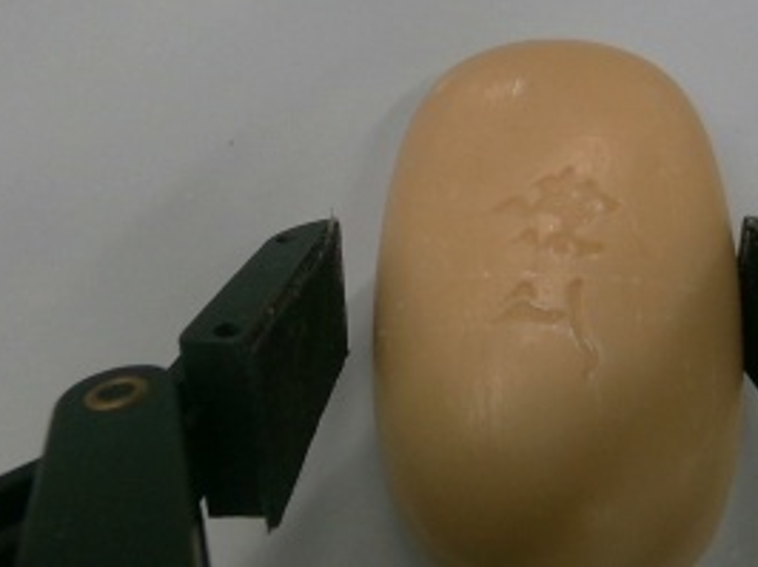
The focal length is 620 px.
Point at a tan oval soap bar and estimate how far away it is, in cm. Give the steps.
Location: (559, 317)
Opposite edges: (377, 303), (736, 303)
Size in the image = 736 - 377 = 359 px
True size ≈ 4.9 cm
Distance from the camera = focal length * true size / size in the image = 620 * 4.9 / 359 = 8.5 cm
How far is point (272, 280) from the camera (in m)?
0.08
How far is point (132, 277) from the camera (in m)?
0.12
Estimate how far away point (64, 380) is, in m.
0.12
